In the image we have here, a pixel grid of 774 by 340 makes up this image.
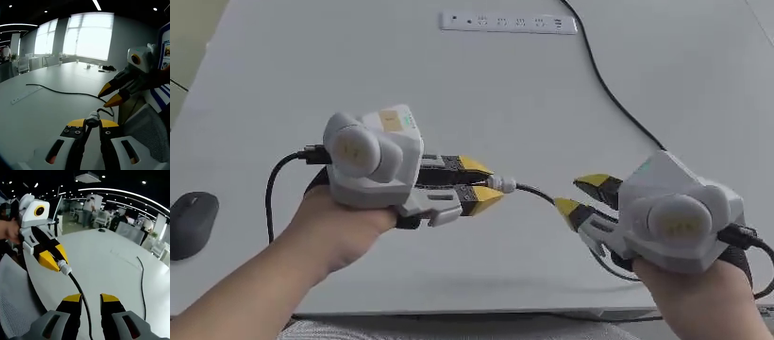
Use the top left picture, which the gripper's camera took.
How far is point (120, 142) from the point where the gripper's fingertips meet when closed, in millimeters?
69

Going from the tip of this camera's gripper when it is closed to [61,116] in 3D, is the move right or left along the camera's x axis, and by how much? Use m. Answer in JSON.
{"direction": "left", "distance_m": 0.129}

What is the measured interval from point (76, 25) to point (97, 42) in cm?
123.7

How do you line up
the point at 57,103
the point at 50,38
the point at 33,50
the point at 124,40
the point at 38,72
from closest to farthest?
the point at 57,103
the point at 38,72
the point at 124,40
the point at 50,38
the point at 33,50

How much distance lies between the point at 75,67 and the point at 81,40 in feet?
5.62

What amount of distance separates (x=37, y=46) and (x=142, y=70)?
508.9 cm

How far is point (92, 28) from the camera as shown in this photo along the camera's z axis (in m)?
2.10

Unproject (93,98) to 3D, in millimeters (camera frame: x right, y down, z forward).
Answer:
(55, 91, 494)

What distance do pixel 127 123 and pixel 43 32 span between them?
489.0 centimetres

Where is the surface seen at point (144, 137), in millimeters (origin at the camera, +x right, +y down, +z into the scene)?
(199, 185, 148)

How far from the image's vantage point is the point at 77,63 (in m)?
1.78

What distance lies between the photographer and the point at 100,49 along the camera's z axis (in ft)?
7.44

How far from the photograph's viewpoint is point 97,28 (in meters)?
2.02

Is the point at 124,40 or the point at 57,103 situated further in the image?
the point at 124,40

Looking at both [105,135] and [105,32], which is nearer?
[105,135]

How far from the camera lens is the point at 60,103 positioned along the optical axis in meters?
0.41

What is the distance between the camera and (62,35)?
8.573 feet

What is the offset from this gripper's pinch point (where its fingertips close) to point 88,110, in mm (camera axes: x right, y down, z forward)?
(4, 75, 275)

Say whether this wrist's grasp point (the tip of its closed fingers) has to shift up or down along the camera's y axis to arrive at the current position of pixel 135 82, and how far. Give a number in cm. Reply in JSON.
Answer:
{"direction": "up", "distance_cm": 6.7}

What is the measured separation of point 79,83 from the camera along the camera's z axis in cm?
69.3

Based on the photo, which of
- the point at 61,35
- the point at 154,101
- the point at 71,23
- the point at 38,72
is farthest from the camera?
the point at 61,35

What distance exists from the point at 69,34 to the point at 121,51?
2.13m

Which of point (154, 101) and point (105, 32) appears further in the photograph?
point (105, 32)

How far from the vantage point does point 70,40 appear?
2600 mm

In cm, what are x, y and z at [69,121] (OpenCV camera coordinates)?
(-7.6, 16.1, 30.6)

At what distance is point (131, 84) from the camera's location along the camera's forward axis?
164 millimetres

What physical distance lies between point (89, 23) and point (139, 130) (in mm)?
3056
